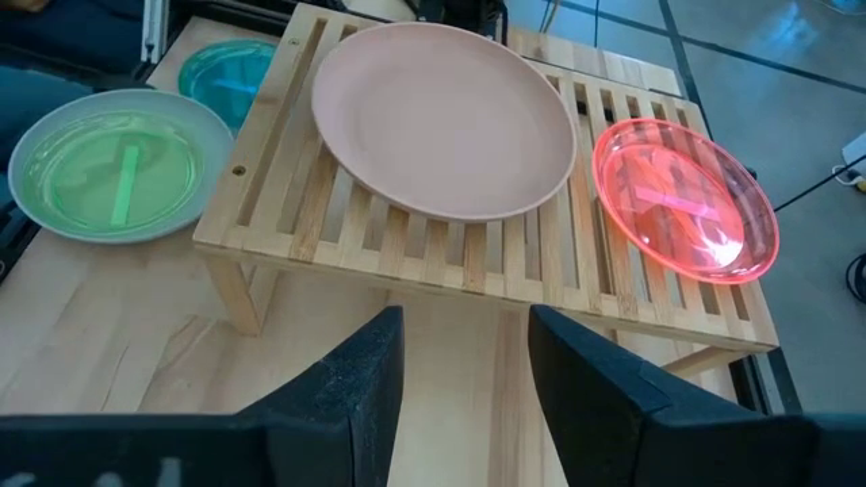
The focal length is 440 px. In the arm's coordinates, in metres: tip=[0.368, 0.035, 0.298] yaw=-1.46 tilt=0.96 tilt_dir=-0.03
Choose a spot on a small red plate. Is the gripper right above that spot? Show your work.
Small red plate: at (684, 200)
Going straight down, the gripper lands at: (366, 469)
Error right in the picture ≈ 0.215 m
Error up in the picture ≈ 0.172 m
Picture right, in the arm's axes = (cos(yaw), sin(yaw)) = (cos(-1.46), sin(-1.46)) = (0.111, -0.994)
Picture up, in the arm's axes = (-sin(yaw), cos(yaw)) = (0.994, 0.111)
Move = error right × picture right + error up × picture up = 0.215 × (0.111, -0.994) + 0.172 × (0.994, 0.111) = (0.195, -0.195) m
Target = tip + move = (0.368, 0.035) + (0.195, -0.195) = (0.563, -0.160) m
Length of the move = √(0.195² + (-0.195)²) = 0.276 m
Lined up (within 0.02 m)? 0.276 ≥ 0.02, so no
